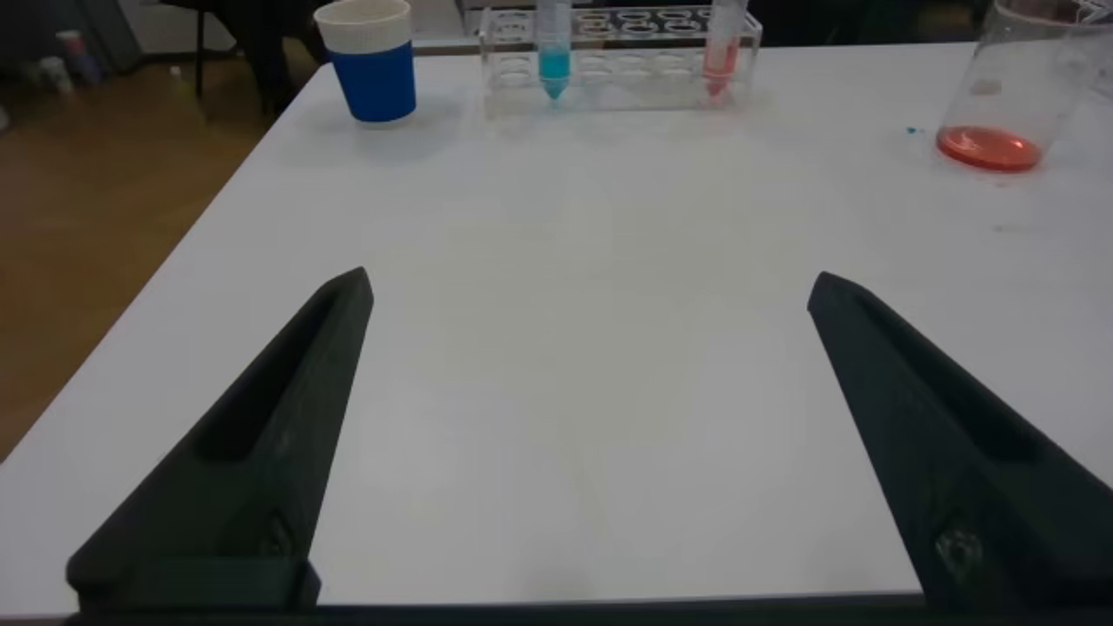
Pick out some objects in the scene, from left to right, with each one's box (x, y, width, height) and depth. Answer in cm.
blue and white cup: [315, 0, 101, 122], 44.0 cm
clear test tube rack: [478, 5, 284, 113], 51.1 cm
plastic centrifuge tube: [536, 0, 36, 101], 48.9 cm
plastic centrifuge tube: [703, 0, 47, 97], 46.7 cm
clear beaker: [937, 0, 176, 172], 37.1 cm

